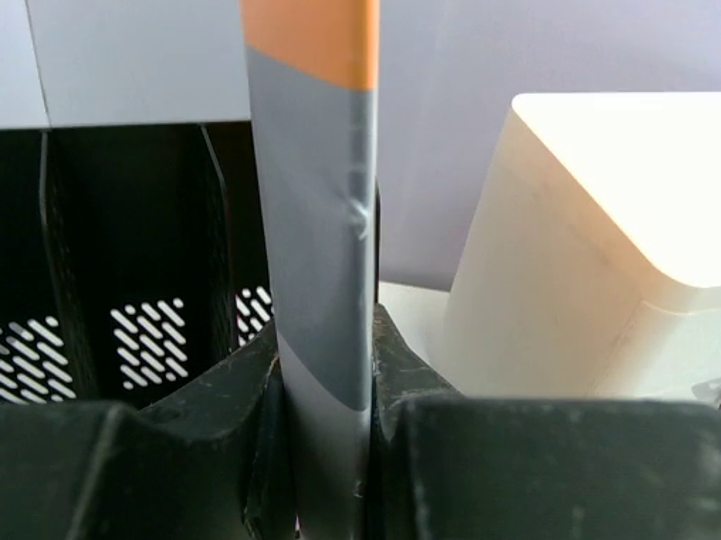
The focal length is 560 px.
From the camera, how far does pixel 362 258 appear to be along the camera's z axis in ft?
0.27

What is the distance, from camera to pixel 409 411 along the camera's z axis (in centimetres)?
3.5

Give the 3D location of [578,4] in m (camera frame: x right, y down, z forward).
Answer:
(0.190, -0.231, 0.476)

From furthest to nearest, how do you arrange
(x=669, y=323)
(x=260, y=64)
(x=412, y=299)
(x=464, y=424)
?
(x=412, y=299) → (x=669, y=323) → (x=260, y=64) → (x=464, y=424)

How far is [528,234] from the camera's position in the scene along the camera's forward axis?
40.7cm

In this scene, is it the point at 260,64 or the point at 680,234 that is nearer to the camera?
the point at 260,64

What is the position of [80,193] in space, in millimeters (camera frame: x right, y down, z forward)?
(-157, -43, 309)

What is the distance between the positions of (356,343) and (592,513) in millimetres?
61

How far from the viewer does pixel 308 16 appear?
6.6 cm

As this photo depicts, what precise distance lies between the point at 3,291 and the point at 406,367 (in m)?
0.32

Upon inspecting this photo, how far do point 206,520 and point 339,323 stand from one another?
0.133ft

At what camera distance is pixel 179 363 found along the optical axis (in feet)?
1.34

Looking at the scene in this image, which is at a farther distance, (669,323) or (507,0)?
(507,0)

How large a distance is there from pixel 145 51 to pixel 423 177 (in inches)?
11.81

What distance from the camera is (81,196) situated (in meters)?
0.31

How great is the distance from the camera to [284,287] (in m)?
0.09

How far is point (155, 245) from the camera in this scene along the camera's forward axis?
0.34 metres
